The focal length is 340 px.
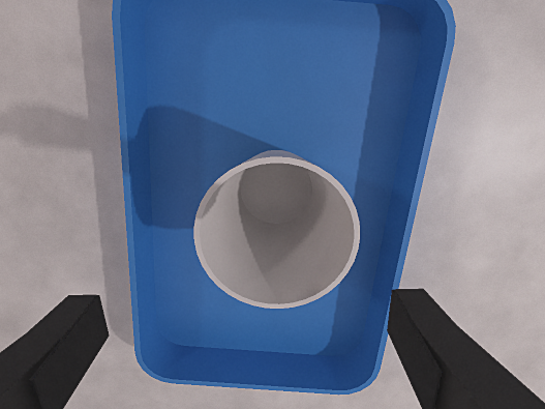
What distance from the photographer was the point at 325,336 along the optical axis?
0.30 metres

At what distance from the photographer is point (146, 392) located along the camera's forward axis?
13.12 inches

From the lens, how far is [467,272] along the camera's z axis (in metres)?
0.28

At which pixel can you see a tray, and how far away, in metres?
(243, 97), 0.236 metres

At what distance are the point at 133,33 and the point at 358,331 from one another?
0.951ft

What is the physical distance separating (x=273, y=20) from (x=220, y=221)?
0.447ft

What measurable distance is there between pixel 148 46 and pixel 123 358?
0.28 metres

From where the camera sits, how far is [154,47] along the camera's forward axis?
226mm

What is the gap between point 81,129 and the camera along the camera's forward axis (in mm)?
248

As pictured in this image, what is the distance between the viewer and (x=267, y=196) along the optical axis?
0.841 ft

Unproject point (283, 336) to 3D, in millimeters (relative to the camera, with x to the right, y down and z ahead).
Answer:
(10, 118, 305)

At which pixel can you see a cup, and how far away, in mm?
[276,231], 254 mm

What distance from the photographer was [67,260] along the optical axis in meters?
0.28

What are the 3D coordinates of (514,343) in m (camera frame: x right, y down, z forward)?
(0.221, 0.126, 0.309)

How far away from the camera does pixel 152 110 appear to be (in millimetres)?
240
